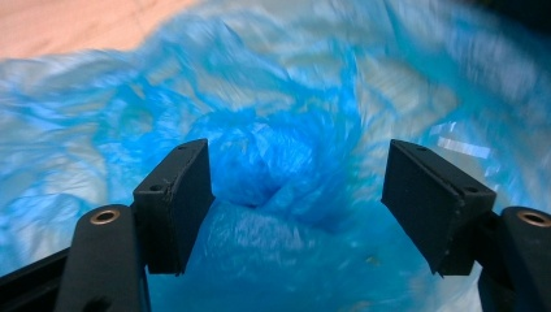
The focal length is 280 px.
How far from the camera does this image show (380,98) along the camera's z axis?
173 mm

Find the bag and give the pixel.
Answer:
(280, 169)

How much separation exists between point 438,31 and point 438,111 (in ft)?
0.203

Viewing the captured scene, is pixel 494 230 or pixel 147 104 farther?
pixel 147 104

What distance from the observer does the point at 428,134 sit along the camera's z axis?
6.33 inches

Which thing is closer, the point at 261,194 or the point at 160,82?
the point at 261,194

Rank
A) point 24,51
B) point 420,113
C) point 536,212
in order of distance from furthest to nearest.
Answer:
1. point 24,51
2. point 420,113
3. point 536,212

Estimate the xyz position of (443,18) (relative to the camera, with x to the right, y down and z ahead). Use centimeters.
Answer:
(11.5, -9.4, 19.1)

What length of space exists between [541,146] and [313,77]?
12.9 cm

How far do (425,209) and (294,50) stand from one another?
13.9 cm

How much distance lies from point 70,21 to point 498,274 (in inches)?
11.71

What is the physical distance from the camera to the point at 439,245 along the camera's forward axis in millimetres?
77

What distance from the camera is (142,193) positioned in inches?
2.81

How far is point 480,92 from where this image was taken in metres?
0.171

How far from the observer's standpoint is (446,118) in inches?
6.50

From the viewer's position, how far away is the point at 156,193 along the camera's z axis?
0.071 meters

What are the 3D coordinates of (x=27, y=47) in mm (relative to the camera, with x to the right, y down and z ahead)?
(-184, -81, 208)

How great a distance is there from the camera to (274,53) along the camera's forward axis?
18.6 cm
